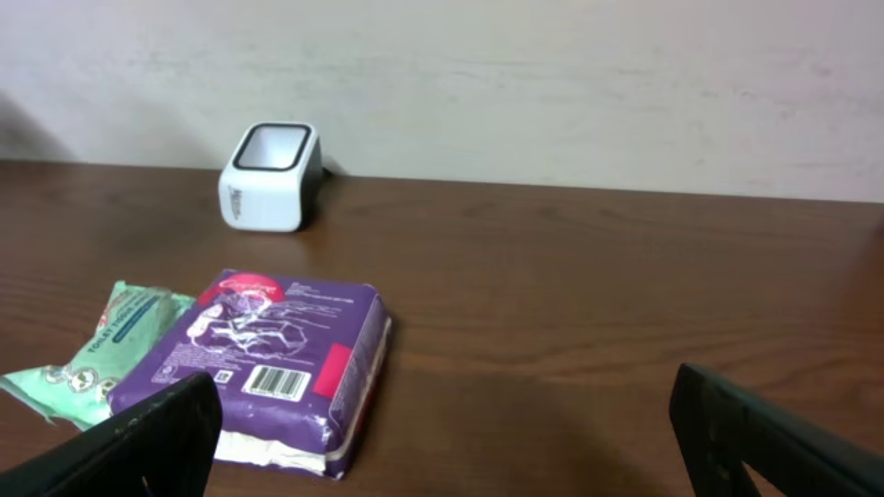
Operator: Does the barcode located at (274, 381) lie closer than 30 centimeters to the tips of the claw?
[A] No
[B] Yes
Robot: B
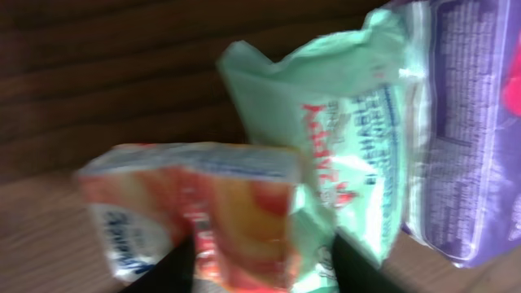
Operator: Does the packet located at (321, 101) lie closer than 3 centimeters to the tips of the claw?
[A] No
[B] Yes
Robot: A
